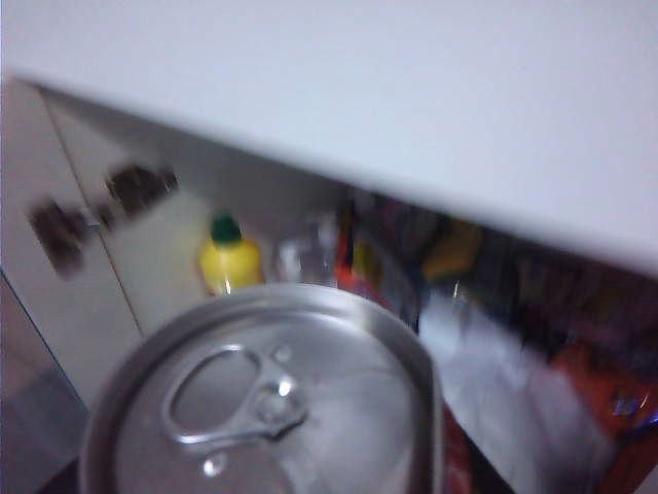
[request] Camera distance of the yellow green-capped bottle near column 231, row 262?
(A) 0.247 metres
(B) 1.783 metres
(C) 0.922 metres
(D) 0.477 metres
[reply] D
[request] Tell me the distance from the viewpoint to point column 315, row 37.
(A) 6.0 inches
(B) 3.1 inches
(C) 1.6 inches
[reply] A
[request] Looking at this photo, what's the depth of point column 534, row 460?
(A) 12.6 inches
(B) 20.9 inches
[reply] B
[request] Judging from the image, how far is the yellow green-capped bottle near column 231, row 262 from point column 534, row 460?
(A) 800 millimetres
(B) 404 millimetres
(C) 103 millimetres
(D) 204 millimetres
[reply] B
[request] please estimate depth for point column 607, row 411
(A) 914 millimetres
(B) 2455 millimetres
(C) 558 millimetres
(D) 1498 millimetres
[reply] C
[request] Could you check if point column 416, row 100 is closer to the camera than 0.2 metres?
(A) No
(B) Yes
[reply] B
